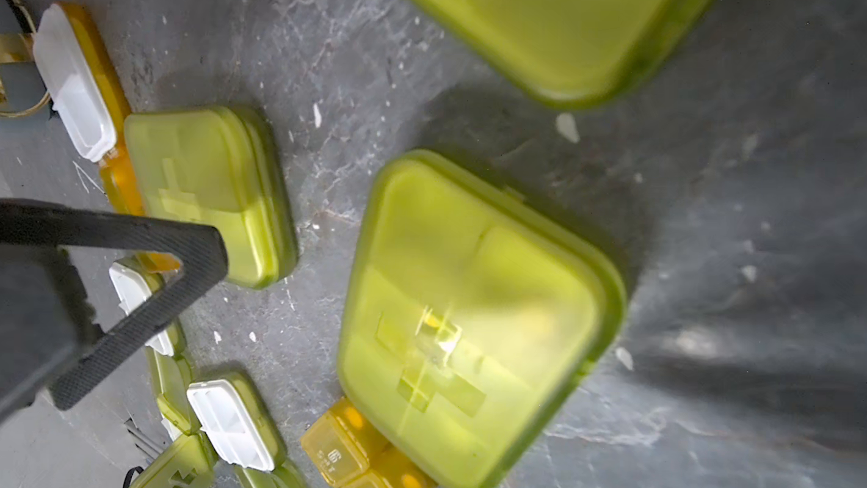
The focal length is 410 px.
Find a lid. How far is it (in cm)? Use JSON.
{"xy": [483, 313], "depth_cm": 10.4}
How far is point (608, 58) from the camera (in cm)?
7.1
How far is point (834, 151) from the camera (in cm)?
7.0
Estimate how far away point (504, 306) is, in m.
0.100
